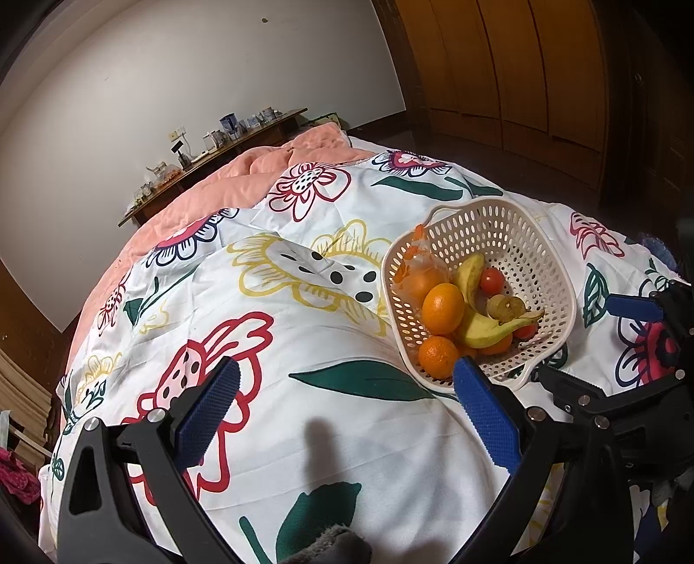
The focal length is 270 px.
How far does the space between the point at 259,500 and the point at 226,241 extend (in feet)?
1.37

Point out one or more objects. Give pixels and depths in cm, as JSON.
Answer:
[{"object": "floral bedspread", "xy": [330, 417], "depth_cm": 13.0}, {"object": "basket", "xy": [542, 243], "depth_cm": 19.6}]

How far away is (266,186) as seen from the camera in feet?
2.12

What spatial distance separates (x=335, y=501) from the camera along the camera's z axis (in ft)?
0.30

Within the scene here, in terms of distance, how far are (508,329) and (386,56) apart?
364.9 centimetres

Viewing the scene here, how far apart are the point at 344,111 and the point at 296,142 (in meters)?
1.97

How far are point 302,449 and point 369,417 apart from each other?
40mm

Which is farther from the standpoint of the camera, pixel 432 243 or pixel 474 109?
pixel 474 109

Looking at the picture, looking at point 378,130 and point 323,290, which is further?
point 378,130

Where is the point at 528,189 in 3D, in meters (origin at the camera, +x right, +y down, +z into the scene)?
(1.215, -0.626, 1.376)

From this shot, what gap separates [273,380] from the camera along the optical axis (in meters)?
0.16

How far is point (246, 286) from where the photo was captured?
24.8 cm

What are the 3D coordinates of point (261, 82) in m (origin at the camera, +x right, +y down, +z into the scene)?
(-0.851, -2.079, 2.077)

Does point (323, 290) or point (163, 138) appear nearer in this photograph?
point (323, 290)

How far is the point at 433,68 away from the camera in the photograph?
150.1 centimetres

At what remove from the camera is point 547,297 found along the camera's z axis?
0.676 ft

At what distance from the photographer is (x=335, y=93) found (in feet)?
8.15

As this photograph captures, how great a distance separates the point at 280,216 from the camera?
0.48m
